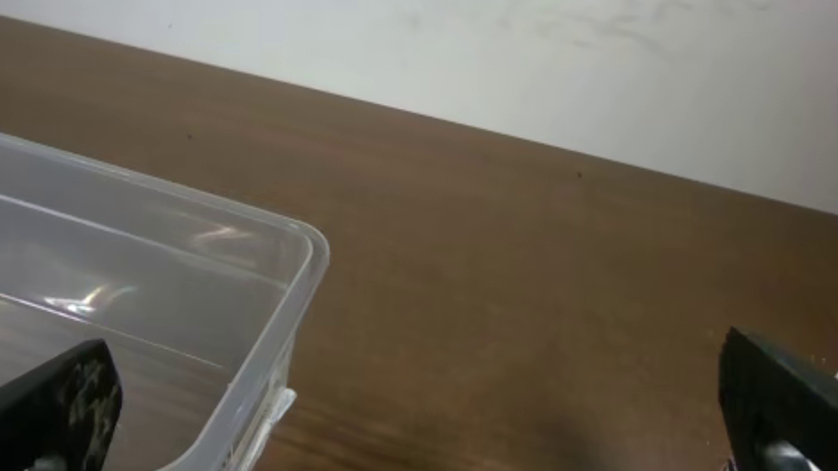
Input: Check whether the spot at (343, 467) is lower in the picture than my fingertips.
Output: Yes.
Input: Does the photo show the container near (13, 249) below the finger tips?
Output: No.
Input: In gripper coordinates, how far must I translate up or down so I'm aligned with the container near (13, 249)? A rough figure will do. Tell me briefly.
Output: You'd move 9 cm down.
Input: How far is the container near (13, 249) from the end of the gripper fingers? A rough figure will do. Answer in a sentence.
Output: From the fingertips, the distance to the container near (13, 249) comes to 28 cm.
